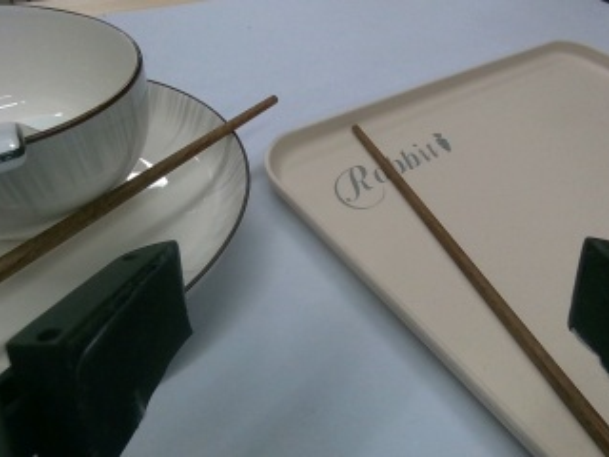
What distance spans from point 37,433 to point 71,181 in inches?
4.29

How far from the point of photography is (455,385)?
0.164m

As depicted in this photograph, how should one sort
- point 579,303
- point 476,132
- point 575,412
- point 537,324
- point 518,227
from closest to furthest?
1. point 579,303
2. point 575,412
3. point 537,324
4. point 518,227
5. point 476,132

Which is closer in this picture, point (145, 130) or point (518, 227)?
point (145, 130)

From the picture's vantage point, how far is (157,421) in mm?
149

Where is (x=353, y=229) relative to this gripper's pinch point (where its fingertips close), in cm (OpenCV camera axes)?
(0.7, -0.7, 10.2)

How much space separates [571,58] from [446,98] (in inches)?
7.33

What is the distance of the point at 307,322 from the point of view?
0.179 m

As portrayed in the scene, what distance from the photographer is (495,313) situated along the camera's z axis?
18.7 centimetres

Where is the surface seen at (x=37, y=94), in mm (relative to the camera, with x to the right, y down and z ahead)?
(-126, -63, 204)

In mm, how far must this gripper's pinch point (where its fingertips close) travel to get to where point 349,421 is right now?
76

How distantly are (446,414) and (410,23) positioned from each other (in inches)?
14.93

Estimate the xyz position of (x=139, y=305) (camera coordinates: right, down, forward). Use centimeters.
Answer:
(-2.9, 1.3, 7.4)

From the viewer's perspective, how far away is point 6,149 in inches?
4.09

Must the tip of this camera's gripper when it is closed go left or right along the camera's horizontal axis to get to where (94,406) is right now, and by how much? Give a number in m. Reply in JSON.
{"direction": "left", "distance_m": 0.049}

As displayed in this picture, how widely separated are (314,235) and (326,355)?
65 mm

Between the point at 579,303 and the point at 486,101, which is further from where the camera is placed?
the point at 486,101

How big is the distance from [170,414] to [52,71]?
0.165m

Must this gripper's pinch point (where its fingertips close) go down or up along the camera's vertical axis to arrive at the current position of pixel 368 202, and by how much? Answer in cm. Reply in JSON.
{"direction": "up", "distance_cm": 2.2}

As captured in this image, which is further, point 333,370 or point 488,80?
point 488,80

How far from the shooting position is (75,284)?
0.584 feet

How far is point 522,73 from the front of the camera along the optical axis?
354 millimetres

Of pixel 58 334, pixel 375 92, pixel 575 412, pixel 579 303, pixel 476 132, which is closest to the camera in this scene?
pixel 58 334

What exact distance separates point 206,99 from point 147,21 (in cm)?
12.8

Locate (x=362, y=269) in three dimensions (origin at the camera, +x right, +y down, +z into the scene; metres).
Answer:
(0.027, 0.019, 0.188)

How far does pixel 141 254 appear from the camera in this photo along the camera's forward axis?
0.085 meters

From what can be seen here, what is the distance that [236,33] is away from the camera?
1.161 feet
